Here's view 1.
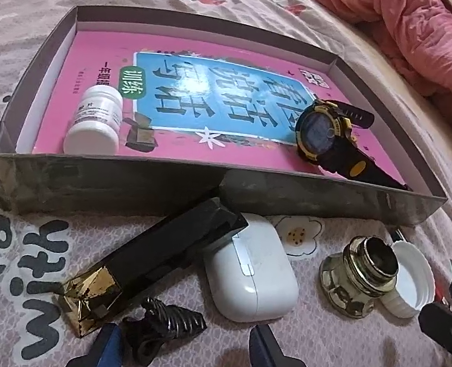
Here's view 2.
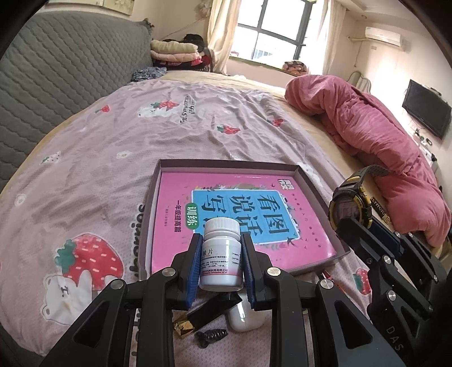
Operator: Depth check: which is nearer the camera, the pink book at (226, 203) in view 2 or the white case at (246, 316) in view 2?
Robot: white case
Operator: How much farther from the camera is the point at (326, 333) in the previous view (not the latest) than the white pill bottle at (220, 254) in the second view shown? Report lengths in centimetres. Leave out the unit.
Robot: 4.1
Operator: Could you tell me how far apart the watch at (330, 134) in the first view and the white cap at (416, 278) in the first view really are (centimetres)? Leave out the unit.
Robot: 11.9
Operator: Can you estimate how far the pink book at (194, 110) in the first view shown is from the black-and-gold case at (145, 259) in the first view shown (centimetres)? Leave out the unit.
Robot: 12.7
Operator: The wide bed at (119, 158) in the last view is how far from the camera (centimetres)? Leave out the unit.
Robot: 32.8
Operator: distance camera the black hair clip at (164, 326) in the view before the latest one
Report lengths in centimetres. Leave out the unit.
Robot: 10.3
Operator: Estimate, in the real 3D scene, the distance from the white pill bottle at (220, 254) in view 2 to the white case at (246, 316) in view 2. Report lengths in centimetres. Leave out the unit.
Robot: 12.9
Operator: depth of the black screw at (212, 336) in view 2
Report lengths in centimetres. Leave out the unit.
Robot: 14.4
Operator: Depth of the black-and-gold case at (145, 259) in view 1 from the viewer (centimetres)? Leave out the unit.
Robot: 11.2
